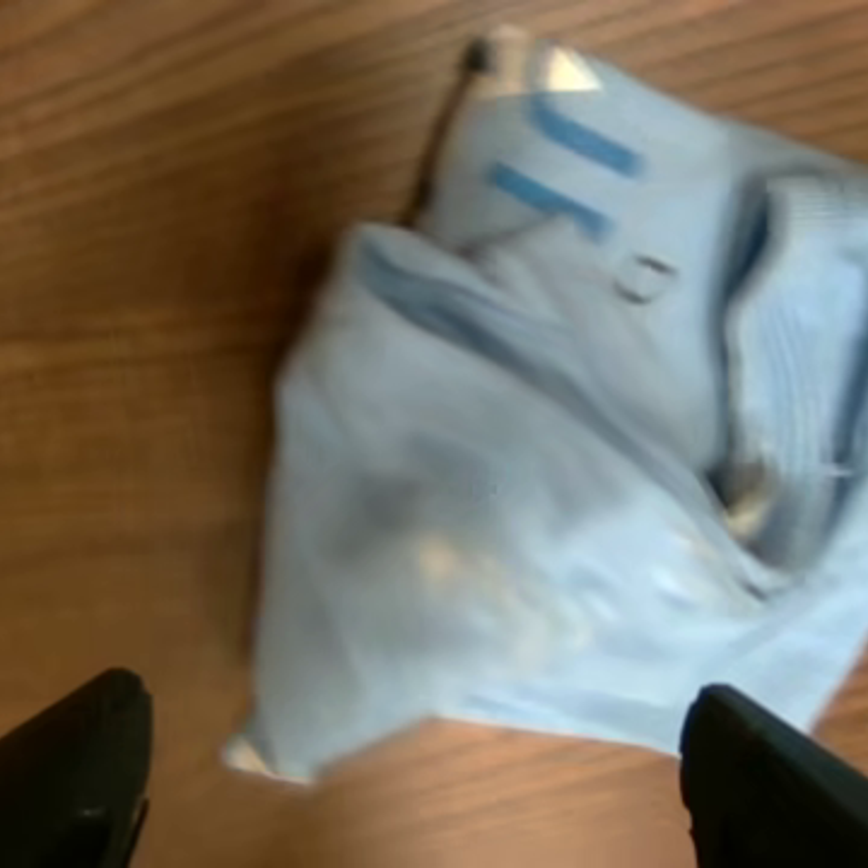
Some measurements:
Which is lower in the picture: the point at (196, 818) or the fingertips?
the point at (196, 818)

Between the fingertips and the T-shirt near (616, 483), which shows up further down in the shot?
the fingertips

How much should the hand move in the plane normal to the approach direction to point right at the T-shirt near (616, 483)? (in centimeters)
right: 5.3 cm, down: 3.3 cm

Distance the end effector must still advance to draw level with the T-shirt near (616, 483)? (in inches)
4.5 in

